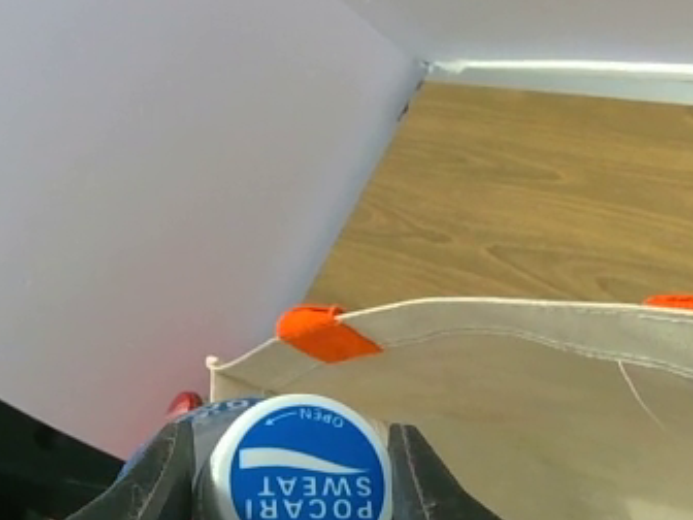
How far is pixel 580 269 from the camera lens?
595mm

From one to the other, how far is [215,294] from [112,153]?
0.185 m

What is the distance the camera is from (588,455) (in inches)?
16.93

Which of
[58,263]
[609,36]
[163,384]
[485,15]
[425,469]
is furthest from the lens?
[163,384]

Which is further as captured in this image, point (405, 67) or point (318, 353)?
point (405, 67)

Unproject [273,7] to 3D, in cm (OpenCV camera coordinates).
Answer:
(-7.5, -25.5, 84.5)

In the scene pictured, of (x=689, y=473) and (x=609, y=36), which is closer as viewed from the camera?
(x=689, y=473)

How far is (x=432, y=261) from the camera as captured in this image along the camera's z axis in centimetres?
73.4

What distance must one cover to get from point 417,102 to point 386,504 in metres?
0.787

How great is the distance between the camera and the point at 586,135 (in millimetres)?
655

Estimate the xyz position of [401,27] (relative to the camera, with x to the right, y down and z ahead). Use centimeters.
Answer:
(5.6, -23.9, 86.5)

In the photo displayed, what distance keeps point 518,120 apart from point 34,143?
446 mm

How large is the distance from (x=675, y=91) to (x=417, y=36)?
1.061 feet

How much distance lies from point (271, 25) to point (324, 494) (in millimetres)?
795

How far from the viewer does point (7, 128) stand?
74.9 centimetres

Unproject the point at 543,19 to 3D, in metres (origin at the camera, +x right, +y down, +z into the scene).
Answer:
(0.159, -0.193, 0.674)

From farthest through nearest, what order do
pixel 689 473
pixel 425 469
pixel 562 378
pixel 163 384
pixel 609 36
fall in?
pixel 163 384 → pixel 609 36 → pixel 689 473 → pixel 562 378 → pixel 425 469

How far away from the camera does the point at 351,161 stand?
0.926 m

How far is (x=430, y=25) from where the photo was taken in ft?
2.682

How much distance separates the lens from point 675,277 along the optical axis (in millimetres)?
530

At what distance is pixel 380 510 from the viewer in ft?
0.380

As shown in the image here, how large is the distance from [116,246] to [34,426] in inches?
23.55

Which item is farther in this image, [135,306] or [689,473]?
[135,306]
